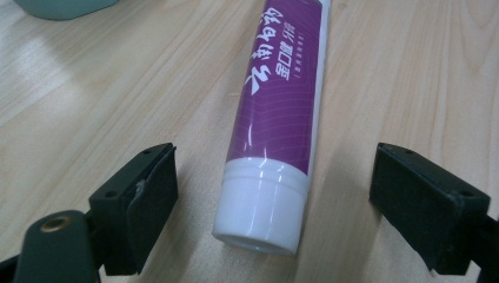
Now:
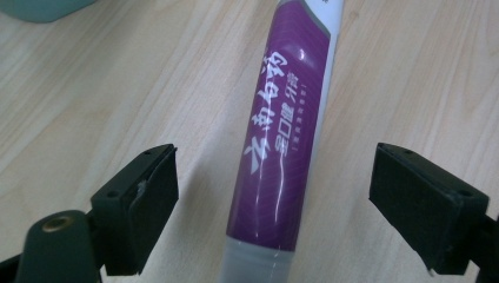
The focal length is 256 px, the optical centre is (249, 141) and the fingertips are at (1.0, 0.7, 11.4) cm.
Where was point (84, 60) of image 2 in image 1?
[94, 44]
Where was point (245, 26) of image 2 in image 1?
[244, 16]
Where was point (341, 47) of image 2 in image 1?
[335, 27]
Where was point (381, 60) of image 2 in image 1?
[375, 35]
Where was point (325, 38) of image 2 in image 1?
[317, 4]
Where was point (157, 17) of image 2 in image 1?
[164, 13]
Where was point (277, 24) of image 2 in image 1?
out of view
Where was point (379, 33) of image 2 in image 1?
[368, 17]
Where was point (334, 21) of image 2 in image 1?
out of view
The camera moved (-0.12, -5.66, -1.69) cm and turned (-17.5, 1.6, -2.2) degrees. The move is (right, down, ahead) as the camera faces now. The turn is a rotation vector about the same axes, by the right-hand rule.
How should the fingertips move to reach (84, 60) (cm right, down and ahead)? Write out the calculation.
Match in image 1: (94, 44)
Lens distortion: small
Corrected for the turn = (94, 44) rotated by (17.5, -1.6, 2.2) degrees = (58, -72)
Parallax in y = -72 - 60 = -132 px
Pixels from centre = -72 - 141 = -213 px
Depth = (focal length * move down - pixels from centre * move ahead) / parallax = (256 * (-5.66) - (-213) * (-1.69)) / (-132) = (-1448.96 - 359.97) / (-132) = -1808.93 / (-132) = 13.7 cm
Right of the camera ~ -9.0 cm
Down from the camera ~ -4.4 cm
Offset = (right, down, depth) - fingertips = (-9.0, -4.4, 13.7) - (1.0, 0.7, 11.4) = (-10.0, -5.1, 2.3) cm
Between the fingers? no
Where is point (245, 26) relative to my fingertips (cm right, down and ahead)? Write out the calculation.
Match in image 1: (244, 16)
Lens distortion: small
Corrected for the turn = (244, 16) rotated by (17.5, -1.6, 2.2) degrees = (242, -103)
Parallax in y = -103 - 26 = -129 px
Pixels from centre = -103 - 141 = -244 px
Depth = (focal length * move down - pixels from centre * move ahead) / parallax = (256 * (-5.66) - (-244) * (-1.69)) / (-129) = (-1448.96 - 412.36) / (-129) = -1861.32 / (-129) = 14.4 cm
Right of the camera = (x - centre x) * depth / focal length = (245 - 249) * 14.4 / 256 = -0.2 cm
Down from the camera = (y - centre y) * depth / focal length = (26 - 141) * 14.4 / 256 = -6.5 cm
Offset = (right, down, depth) - fingertips = (-0.2, -6.5, 14.4) - (1.0, 0.7, 11.4) = (-1.2, -7.2, 3.0) cm
Between the fingers? no
